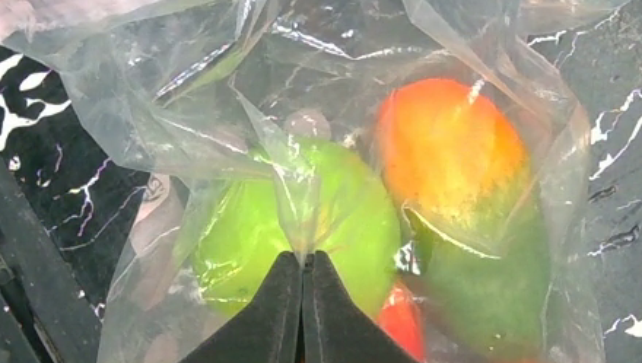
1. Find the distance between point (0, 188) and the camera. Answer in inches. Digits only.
12.5
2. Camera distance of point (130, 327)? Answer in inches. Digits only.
12.0
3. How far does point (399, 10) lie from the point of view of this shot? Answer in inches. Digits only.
11.1
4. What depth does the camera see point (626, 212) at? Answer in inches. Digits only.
11.2
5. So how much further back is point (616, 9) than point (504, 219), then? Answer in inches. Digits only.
1.6
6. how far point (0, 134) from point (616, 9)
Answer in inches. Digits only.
11.9
